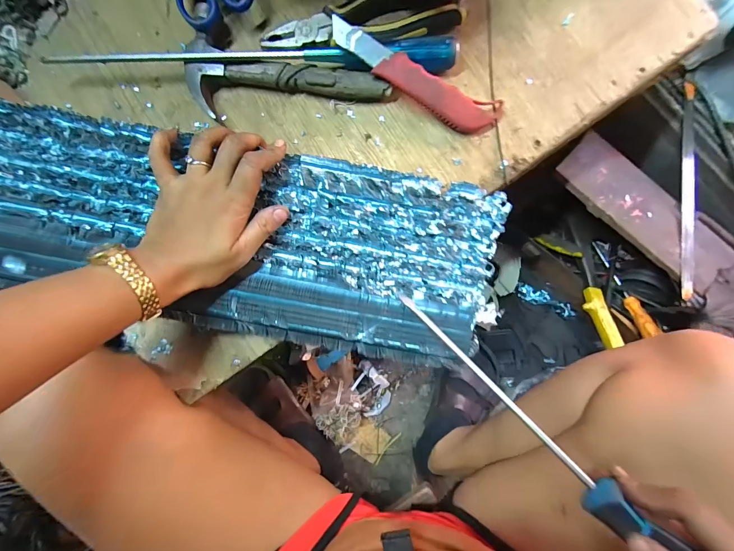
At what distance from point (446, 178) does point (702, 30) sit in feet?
0.857

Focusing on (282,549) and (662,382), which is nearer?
(662,382)

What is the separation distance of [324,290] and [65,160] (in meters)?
0.259

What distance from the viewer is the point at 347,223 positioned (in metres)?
0.314

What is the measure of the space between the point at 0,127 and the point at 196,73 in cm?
17.4

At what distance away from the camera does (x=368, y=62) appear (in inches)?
11.99

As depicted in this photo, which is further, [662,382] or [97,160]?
[97,160]

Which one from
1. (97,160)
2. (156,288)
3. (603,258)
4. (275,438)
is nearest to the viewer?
(156,288)

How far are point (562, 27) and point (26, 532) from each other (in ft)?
3.828

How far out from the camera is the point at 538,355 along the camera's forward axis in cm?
58.3

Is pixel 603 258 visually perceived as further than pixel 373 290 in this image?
Yes

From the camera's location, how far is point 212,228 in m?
0.274

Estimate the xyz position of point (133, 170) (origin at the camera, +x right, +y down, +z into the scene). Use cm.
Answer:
(-20.7, -9.3, 30.3)

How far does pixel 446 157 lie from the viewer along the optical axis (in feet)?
1.083

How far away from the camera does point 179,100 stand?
0.347 m

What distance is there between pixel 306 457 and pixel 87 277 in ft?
1.376

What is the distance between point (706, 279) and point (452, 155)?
35.8cm

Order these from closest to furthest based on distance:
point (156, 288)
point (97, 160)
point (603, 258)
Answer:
point (156, 288)
point (97, 160)
point (603, 258)

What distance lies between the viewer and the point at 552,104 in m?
0.322

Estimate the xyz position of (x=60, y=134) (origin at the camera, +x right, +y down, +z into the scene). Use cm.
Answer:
(-27.1, -12.4, 30.1)

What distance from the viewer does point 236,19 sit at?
1.127 ft

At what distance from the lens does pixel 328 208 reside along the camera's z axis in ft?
1.008

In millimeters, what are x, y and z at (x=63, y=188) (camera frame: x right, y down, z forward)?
(-273, -78, 307)
